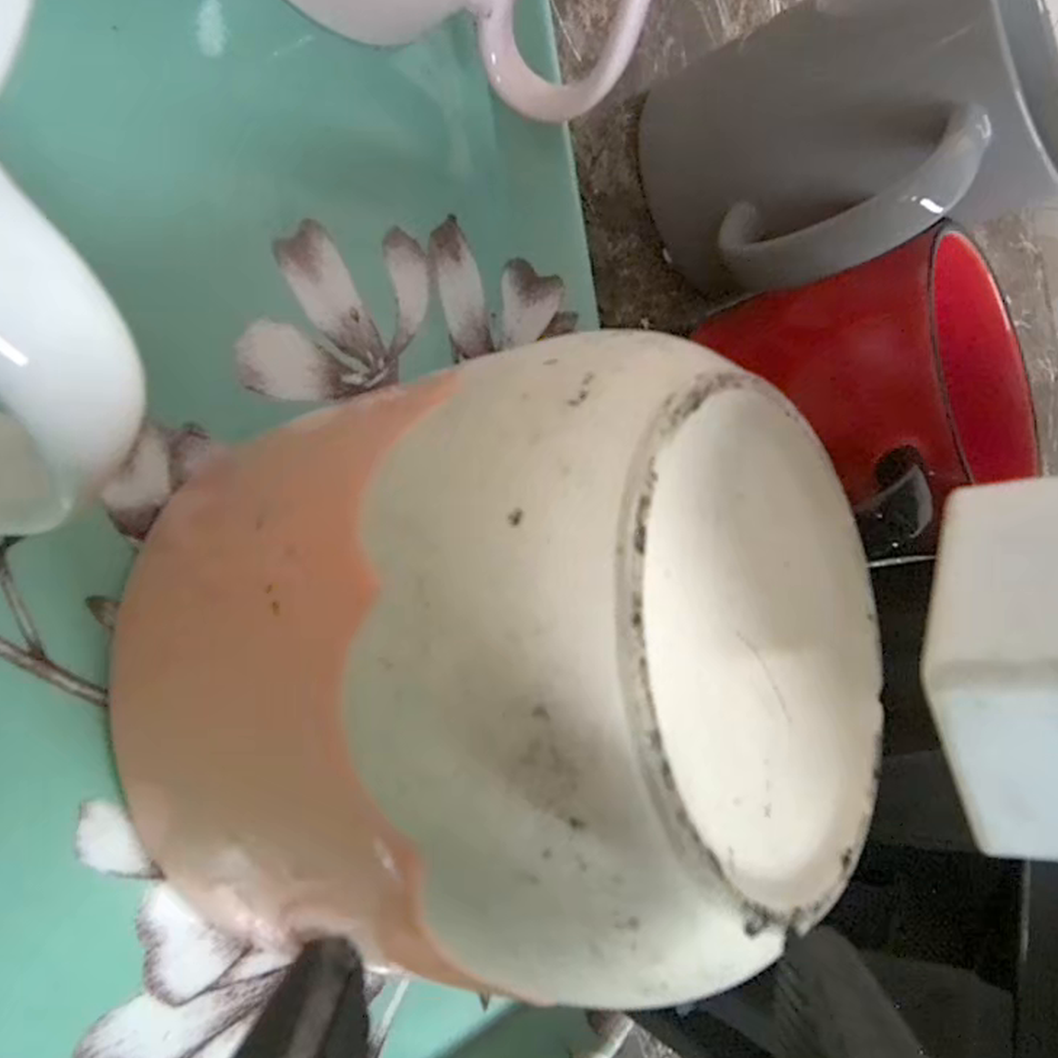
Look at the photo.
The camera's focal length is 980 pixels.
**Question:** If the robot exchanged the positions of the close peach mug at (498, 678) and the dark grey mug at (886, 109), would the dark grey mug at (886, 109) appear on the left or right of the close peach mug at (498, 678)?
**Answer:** left

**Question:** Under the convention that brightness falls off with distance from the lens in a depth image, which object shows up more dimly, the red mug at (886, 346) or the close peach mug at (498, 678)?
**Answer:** the red mug

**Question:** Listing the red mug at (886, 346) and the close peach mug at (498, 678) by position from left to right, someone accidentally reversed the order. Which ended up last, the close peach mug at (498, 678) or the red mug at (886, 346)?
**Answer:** the close peach mug

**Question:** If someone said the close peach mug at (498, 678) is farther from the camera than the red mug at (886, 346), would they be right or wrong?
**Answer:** wrong

